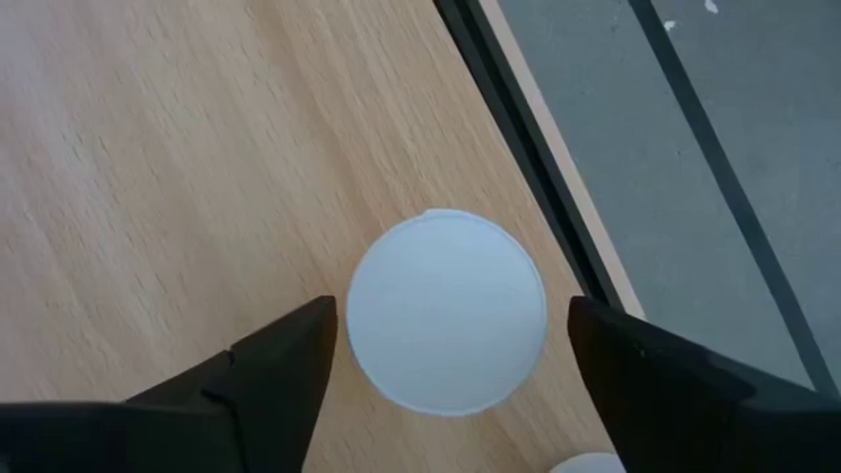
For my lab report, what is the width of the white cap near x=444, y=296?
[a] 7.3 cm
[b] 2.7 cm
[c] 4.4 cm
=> c
